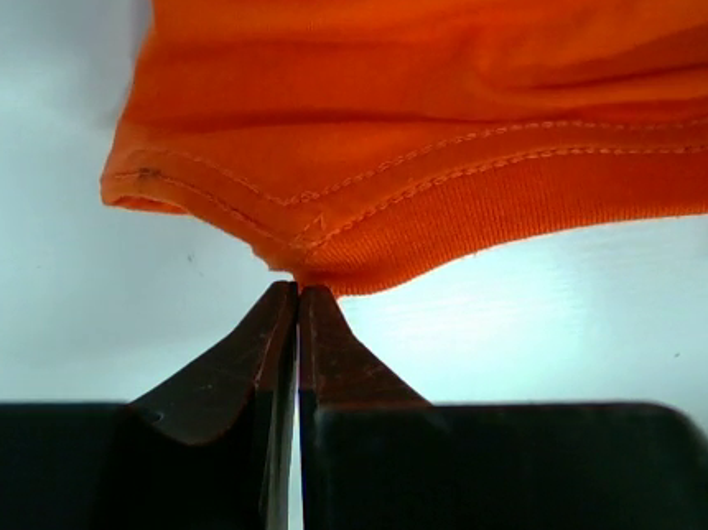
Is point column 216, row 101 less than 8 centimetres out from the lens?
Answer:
no
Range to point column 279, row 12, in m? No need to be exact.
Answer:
0.16 metres
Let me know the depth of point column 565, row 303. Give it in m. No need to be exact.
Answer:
0.26 metres
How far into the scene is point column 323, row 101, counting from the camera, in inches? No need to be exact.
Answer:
7 inches
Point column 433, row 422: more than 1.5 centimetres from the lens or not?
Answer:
yes
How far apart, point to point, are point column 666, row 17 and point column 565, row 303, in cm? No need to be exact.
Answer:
12 centimetres
